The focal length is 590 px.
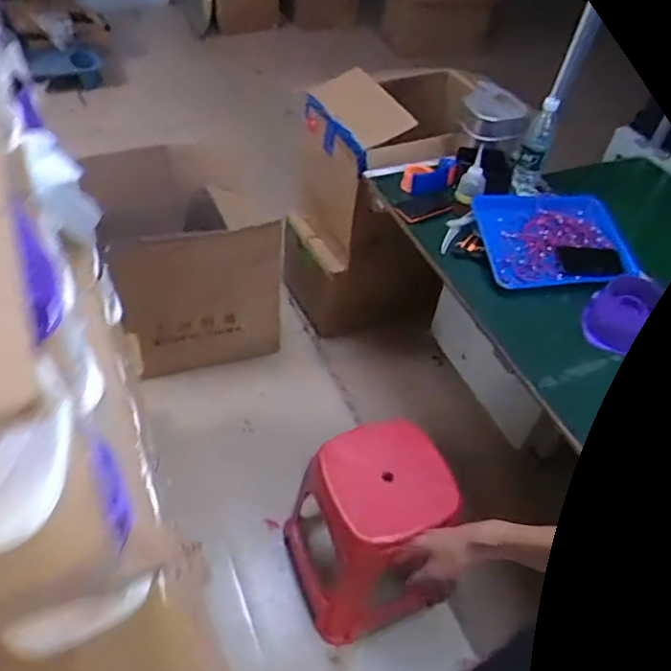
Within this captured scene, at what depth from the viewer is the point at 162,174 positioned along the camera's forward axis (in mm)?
1721

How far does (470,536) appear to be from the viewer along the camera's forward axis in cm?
67.4

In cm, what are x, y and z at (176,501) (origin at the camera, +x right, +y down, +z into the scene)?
(-41.4, 43.4, 154.7)

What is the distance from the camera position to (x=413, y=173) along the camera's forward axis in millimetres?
1360

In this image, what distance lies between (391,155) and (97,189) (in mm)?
883

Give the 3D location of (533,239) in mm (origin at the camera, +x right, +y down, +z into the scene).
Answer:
(420, -205, 1259)

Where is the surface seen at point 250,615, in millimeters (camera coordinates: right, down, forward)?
(-199, 658, 1391)

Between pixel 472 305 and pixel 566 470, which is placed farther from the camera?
pixel 566 470

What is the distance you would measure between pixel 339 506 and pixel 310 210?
3.132 ft

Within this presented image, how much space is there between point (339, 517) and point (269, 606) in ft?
1.378

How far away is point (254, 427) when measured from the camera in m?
1.717

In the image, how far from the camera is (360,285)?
6.145 ft

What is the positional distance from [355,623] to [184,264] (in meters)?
0.961

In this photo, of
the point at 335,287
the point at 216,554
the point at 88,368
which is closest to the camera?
the point at 88,368

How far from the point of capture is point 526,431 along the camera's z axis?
155.9cm

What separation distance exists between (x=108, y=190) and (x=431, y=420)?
114.8cm

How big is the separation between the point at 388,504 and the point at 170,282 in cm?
81.7

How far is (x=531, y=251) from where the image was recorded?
48.88 inches

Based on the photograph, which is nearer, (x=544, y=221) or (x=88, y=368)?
(x=88, y=368)

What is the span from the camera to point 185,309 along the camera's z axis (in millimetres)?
1655

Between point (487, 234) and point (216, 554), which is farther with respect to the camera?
point (216, 554)

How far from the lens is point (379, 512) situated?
1187mm

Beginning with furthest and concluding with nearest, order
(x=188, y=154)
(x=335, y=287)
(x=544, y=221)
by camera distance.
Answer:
(x=335, y=287)
(x=188, y=154)
(x=544, y=221)
